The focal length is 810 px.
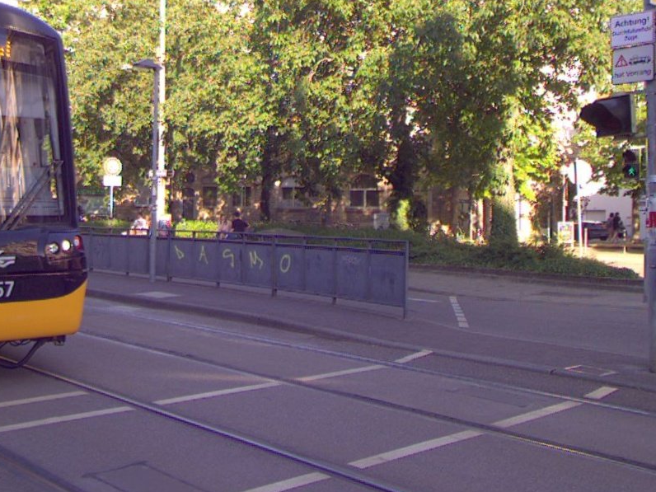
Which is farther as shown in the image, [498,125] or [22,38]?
[498,125]

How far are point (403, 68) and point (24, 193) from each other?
1428cm

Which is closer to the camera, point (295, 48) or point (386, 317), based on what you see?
point (386, 317)

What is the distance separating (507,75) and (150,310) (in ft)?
33.2

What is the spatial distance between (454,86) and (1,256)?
17250 millimetres

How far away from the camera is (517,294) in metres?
16.0

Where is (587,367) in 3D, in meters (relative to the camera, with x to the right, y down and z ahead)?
(2.33, 1.06, 7.94)

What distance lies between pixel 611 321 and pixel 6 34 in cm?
845

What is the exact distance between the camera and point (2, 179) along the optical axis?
695cm

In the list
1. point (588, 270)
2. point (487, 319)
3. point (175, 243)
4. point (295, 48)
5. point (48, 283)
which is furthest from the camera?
point (295, 48)

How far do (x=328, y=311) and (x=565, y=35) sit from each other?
1027 cm

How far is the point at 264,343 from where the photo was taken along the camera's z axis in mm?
8795

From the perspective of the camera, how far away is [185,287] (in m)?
12.4

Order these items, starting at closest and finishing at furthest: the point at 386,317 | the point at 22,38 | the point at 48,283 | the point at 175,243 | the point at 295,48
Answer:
the point at 48,283 < the point at 22,38 < the point at 386,317 < the point at 175,243 < the point at 295,48

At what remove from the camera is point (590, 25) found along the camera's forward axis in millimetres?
17594

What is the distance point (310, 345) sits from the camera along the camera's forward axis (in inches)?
346

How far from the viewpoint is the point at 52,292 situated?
6885 mm

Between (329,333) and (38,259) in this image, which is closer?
(38,259)

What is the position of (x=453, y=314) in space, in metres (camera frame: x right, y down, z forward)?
(1.68, 0.89, 11.59)

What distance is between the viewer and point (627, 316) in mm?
12327

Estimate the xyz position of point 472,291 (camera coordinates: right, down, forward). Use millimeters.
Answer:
(2709, 824, 16259)

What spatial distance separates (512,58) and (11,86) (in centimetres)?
1320

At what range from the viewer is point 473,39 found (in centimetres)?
1914
